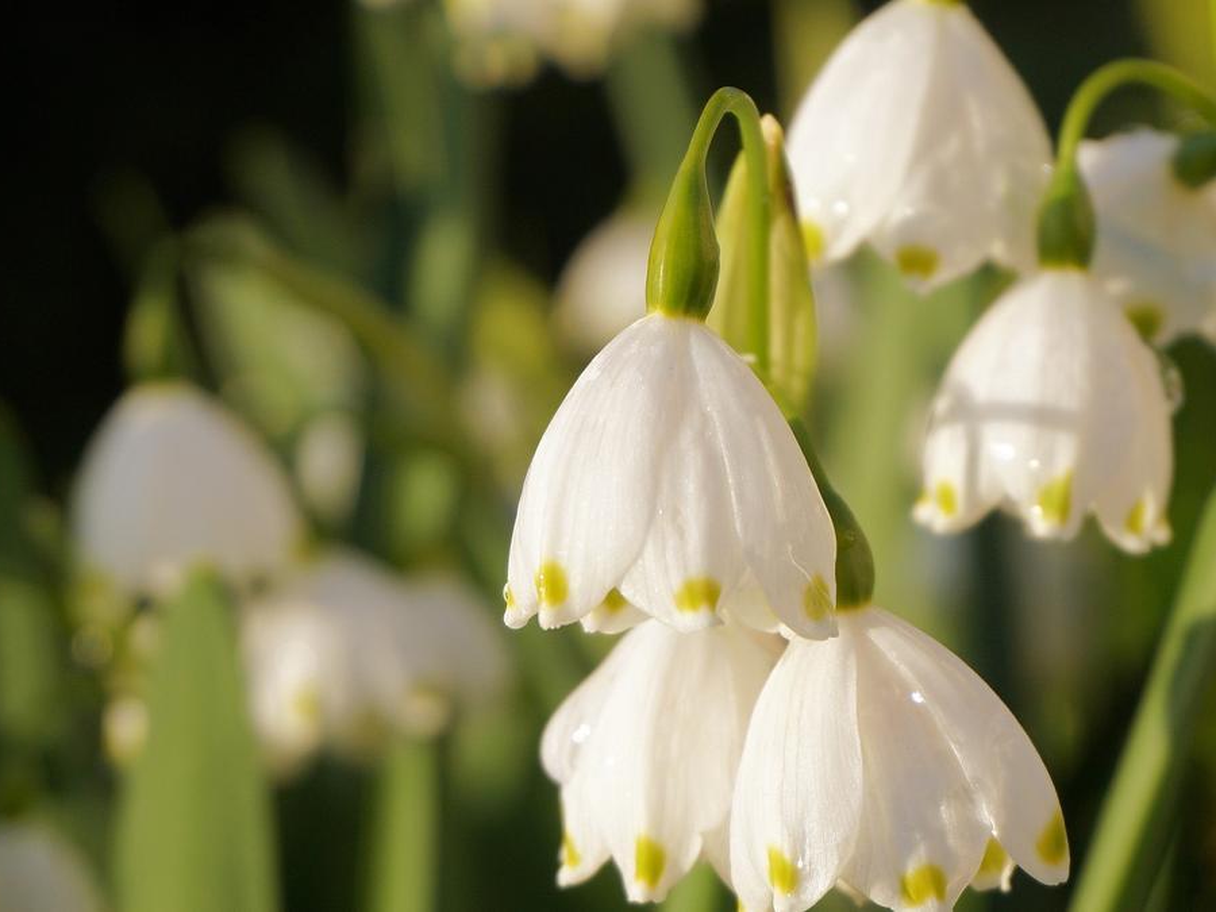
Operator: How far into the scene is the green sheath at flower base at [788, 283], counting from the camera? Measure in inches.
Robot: 7.3 in
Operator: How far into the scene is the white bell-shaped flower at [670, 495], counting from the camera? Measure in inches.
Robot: 6.3 in
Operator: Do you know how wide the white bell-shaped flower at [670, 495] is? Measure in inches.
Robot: 0.7 in
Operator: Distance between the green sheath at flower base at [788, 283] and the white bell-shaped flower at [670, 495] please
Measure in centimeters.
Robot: 2.9 cm
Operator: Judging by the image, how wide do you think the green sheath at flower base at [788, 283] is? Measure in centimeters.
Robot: 0.6 cm
